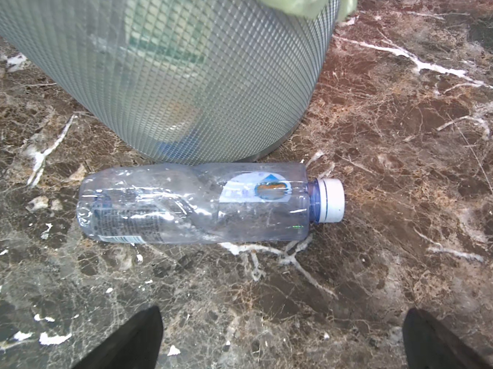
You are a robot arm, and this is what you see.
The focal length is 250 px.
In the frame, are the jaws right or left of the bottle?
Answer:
right
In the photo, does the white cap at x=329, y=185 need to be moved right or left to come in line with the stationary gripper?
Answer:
left
